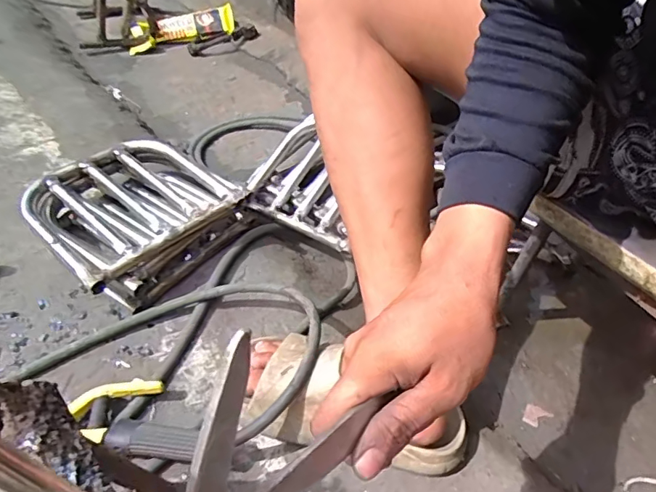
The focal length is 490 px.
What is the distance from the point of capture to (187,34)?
1.42 metres

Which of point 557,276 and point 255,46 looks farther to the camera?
point 255,46

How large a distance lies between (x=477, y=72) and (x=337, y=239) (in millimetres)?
458

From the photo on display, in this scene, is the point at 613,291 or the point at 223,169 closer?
the point at 613,291

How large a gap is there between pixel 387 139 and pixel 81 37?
1.31 m

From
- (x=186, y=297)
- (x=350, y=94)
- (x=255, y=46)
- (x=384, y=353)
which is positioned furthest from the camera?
(x=255, y=46)

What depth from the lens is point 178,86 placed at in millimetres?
1265

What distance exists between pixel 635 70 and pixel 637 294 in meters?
0.24

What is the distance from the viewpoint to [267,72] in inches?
52.58

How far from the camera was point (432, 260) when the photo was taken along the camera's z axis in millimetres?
316

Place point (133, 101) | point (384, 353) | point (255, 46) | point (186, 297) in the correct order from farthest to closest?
point (255, 46) → point (133, 101) → point (186, 297) → point (384, 353)

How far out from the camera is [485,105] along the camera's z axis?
1.129ft

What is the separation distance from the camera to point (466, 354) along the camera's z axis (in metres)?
0.27

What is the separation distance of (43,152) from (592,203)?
3.081 ft

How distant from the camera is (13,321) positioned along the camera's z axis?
2.267 feet

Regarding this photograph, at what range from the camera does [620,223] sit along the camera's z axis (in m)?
0.49

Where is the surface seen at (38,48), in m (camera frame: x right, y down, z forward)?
(-0.726, -0.499, 1.284)

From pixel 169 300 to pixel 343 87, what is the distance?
1.323 ft

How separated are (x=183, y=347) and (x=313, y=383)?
0.703 feet

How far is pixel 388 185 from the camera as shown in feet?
1.59

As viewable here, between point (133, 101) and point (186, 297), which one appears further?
point (133, 101)

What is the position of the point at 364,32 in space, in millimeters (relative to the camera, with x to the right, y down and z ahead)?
(35, -202, 462)

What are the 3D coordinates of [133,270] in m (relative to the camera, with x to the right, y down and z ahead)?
(-0.260, 0.033, 0.677)
